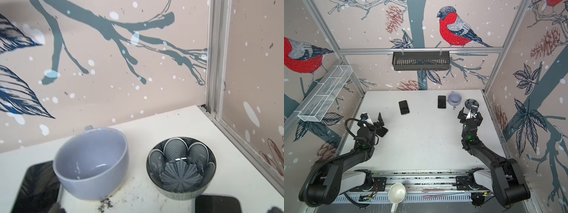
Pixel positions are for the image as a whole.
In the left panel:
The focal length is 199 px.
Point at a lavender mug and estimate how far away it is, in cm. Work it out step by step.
Location: (91, 166)
Opposite edges: (80, 133), (108, 196)
Span in pixels = sqrt((108 - 80)^2 + (196 - 133)^2) = 69 px
Physical span: about 12.1 cm
Distance = focal length * physical span / span in pixels = 199 * 12.1 / 69 = 34.9 cm
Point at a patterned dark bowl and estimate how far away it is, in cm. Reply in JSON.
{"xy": [180, 168], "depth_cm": 36.5}
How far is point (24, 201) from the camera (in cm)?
33.3
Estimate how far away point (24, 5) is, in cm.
37.9
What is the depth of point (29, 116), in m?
0.461
